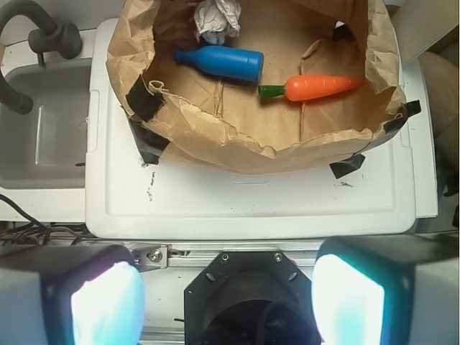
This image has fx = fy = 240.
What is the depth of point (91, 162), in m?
0.29
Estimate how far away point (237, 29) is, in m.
0.25
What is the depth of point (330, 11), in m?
0.24
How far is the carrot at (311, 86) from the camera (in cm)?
27.0
